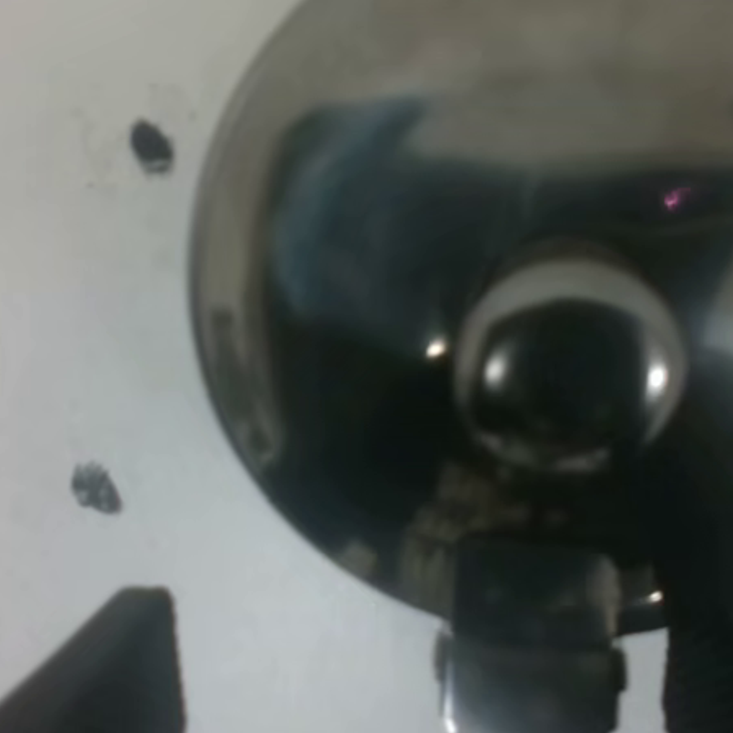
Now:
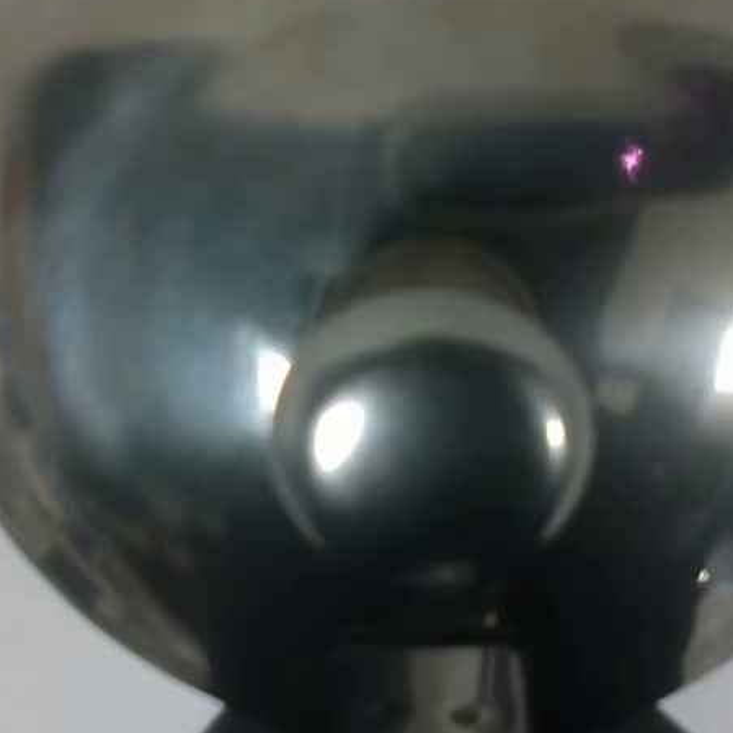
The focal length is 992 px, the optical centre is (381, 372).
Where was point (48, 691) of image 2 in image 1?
[203, 644]
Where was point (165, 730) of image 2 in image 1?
[306, 685]
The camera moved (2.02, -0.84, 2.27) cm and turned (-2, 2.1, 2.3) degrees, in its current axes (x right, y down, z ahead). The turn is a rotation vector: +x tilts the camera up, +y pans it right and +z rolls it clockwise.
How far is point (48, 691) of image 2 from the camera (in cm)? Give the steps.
In image 1: (203, 644)
Lens distortion: small
With the camera's turn undone = (203, 644) rotated by (2, -2.1, -2.3) degrees = (177, 616)
Disparity in x = 177 - 48 = 129 px
Pixels from centre = 177 - 381 = -204 px
Depth = (focal length * move right - pixels from centre * move ahead) / disparity = (992 * 2.02 - (-204) * 2.27) / 129 = (2003.84 - (-463.08)) / 129 = 2466.92 / 129 = 19.1 cm
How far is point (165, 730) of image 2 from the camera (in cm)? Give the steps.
In image 1: (306, 685)
Lens distortion: small
With the camera's turn undone = (306, 685) rotated by (2, -2.1, -2.3) degrees = (282, 652)
Disparity in x = 282 - 165 = 117 px
Pixels from centre = 282 - 381 = -99 px
Depth = (focal length * move right - pixels from centre * move ahead) / disparity = (992 * 2.02 - (-99) * 2.27) / 117 = (2003.84 - (-224.73)) / 117 = 2228.57 / 117 = 19.0 cm
